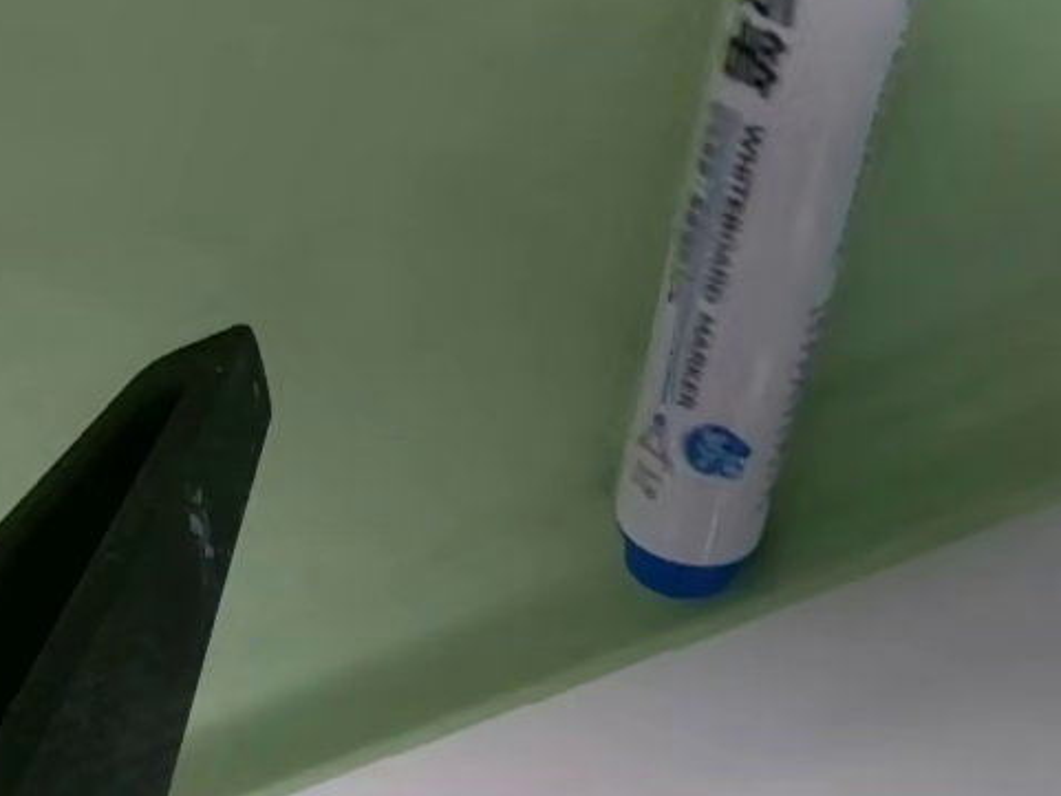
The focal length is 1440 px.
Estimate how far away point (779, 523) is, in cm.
16.5
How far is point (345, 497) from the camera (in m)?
0.175
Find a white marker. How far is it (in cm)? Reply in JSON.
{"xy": [678, 483], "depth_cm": 14.8}
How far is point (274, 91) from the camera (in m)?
0.145
